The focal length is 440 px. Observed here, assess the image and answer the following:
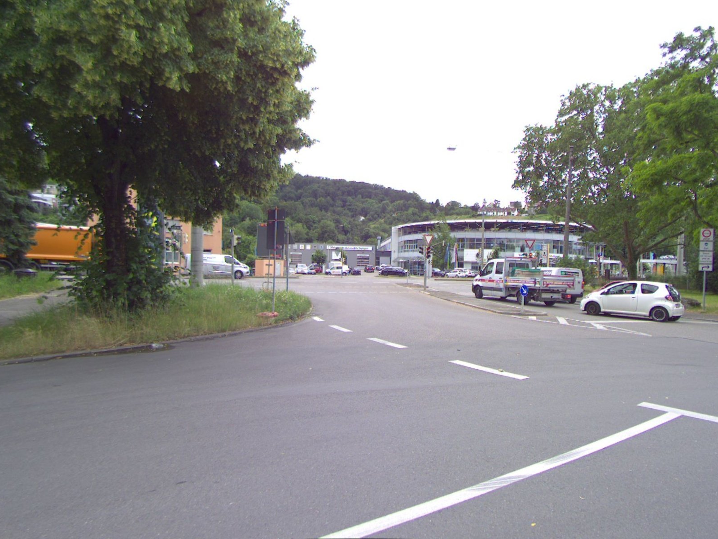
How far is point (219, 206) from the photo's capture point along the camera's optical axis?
13400 mm

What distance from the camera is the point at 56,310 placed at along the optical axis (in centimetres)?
901

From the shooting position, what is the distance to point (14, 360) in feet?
24.4

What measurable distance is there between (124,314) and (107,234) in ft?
6.56

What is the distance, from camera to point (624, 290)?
17.1 metres

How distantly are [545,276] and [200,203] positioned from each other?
15.8 metres

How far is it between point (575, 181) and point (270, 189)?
117 feet

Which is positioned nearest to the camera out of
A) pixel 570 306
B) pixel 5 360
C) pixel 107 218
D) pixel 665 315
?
pixel 5 360

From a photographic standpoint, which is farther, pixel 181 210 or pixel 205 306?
pixel 181 210

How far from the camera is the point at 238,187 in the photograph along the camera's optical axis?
12.1 m

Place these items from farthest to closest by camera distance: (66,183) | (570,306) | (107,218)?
(570,306) → (107,218) → (66,183)

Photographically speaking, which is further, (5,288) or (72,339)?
(5,288)

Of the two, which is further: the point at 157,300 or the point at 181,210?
the point at 181,210

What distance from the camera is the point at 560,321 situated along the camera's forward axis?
13552mm

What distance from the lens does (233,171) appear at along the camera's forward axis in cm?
1230

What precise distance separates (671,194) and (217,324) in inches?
1005

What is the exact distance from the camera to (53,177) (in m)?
11.0

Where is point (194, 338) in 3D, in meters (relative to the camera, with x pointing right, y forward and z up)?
(-3.67, 9.80, -1.47)

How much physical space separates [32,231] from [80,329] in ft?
60.7

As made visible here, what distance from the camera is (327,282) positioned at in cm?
3095

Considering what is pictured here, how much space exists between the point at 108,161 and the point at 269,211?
196 inches

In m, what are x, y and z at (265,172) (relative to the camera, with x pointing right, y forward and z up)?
(-2.50, 11.84, 2.50)

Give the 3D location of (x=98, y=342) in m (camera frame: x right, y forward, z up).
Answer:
(-5.01, 8.48, -1.35)
